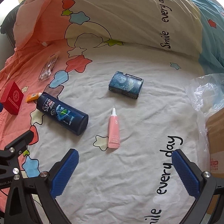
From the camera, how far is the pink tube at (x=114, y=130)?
About 0.19 m

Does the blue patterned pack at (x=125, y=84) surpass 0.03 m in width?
Yes

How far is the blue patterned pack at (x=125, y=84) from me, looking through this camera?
About 0.22 m

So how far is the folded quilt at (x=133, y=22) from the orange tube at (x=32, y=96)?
About 0.34 m

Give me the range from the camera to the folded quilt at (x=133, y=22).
About 0.23 m

